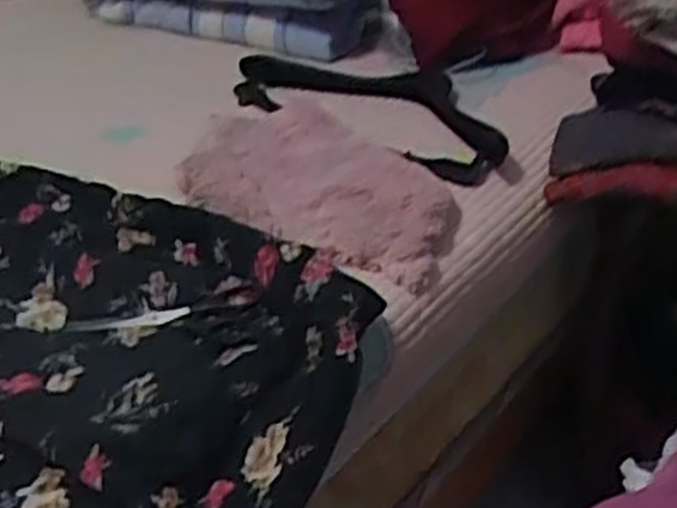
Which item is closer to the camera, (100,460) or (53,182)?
(100,460)

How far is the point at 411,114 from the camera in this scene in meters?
0.946

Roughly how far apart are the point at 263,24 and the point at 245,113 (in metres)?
0.239

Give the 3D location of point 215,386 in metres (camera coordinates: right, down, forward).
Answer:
(-0.080, 0.086, 0.582)

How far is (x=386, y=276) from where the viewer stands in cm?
70.8

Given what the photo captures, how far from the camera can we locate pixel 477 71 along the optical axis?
1.040m

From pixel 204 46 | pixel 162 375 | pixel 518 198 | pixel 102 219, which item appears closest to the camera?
pixel 162 375

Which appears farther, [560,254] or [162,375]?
[560,254]

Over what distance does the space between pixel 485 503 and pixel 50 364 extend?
0.563 meters

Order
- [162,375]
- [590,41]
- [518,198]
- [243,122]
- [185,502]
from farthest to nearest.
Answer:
1. [590,41]
2. [243,122]
3. [518,198]
4. [162,375]
5. [185,502]

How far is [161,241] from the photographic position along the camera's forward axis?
0.729m

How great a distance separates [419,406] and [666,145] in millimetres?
305

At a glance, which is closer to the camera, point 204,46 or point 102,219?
point 102,219

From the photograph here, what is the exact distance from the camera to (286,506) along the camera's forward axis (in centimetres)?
53.4

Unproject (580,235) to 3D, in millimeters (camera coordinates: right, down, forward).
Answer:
(242, -19, 879)

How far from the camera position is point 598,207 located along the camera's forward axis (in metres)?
0.860

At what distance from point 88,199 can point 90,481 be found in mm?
328

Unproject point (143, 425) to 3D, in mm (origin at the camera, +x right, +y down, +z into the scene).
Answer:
(-121, 107, 558)

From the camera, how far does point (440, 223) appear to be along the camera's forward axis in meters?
0.750

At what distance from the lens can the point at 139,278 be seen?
68.9cm

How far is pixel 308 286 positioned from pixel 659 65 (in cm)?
38.2

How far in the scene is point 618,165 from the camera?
76.1cm

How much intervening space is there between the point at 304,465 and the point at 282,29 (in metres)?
0.719
